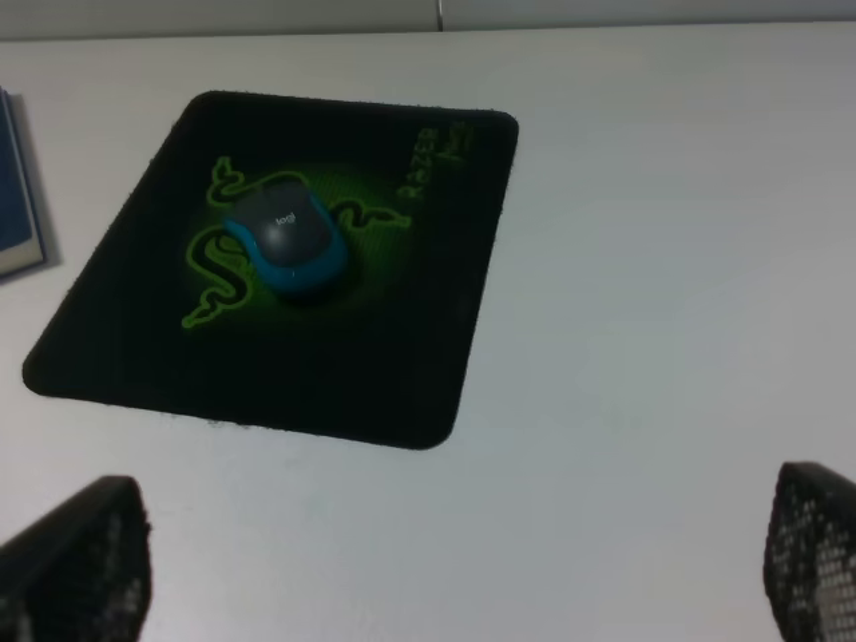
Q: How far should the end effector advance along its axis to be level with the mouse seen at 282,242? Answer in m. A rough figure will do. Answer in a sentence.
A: In the gripper's forward direction, the gap from the tips to the mouse seen at 282,242 measures 0.35 m.
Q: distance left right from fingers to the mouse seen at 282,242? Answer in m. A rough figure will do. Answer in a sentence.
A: Relative to the jaws, the side-to-side position of the mouse seen at 282,242 is 0.08 m to the left.
